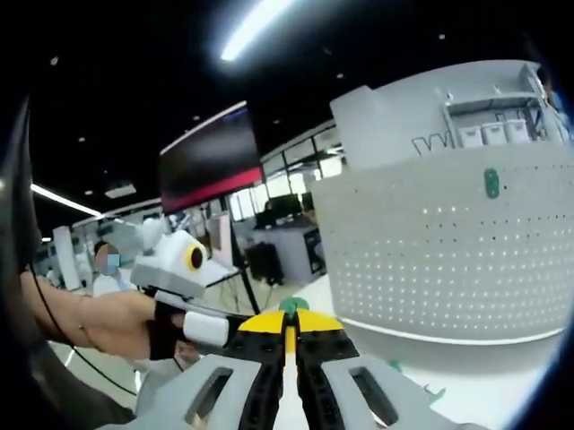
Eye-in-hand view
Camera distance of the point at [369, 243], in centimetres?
roughly 35.1 centimetres
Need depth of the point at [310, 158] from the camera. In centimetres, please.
roughly 412.9 centimetres
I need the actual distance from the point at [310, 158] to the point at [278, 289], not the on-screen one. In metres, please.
roughly 2.943 metres
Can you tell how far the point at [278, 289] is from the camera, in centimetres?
roughly 254.2 centimetres
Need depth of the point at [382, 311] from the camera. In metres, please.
roughly 0.356 metres
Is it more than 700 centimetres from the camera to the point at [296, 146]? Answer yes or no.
no
